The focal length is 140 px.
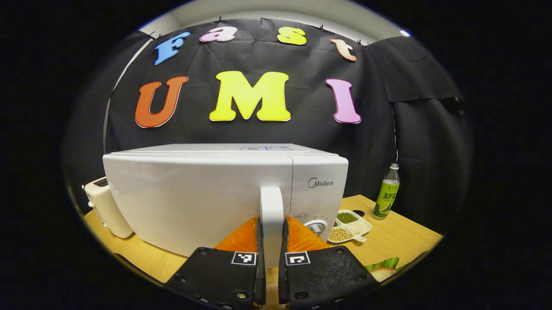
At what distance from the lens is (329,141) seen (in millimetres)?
601

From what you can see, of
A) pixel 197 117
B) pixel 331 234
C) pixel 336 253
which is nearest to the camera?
pixel 336 253

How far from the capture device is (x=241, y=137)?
53.7 centimetres

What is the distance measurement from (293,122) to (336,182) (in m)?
0.475

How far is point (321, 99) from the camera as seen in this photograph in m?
0.577

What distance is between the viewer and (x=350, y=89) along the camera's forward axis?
0.581 metres

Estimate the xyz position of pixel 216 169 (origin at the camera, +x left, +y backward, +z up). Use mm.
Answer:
(55, -121, -13)

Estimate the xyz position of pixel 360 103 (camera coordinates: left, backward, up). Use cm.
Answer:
(-46.2, -58.5, 33.3)

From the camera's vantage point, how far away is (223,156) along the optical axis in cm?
13.0

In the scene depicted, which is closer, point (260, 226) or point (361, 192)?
point (260, 226)

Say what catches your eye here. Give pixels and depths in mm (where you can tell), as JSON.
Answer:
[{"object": "microwave", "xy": [199, 193], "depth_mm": 121}, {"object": "green-labelled bottle", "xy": [385, 191], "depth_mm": 284}, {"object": "white toaster", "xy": [104, 206]}, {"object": "white divided dish", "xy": [348, 224], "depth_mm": 292}]

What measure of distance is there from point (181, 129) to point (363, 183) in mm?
923

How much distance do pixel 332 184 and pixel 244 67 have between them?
2.192ft

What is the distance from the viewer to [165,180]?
0.114 meters

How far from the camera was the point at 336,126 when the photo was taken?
593 mm

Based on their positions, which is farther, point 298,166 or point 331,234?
point 331,234

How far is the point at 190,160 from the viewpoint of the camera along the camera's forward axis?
117 mm

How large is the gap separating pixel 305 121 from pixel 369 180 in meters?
0.502
